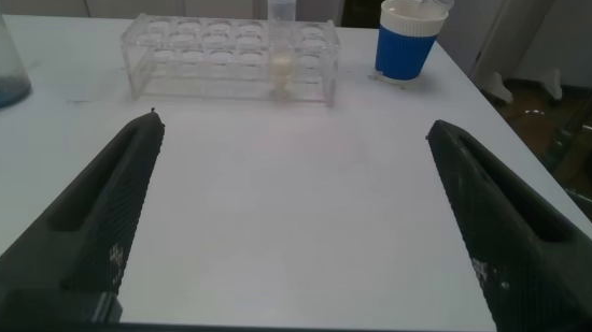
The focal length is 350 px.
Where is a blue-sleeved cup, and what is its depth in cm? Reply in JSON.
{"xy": [411, 23], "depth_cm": 39.7}
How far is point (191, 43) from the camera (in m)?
0.394
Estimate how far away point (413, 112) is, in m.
0.409
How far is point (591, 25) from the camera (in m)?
1.580
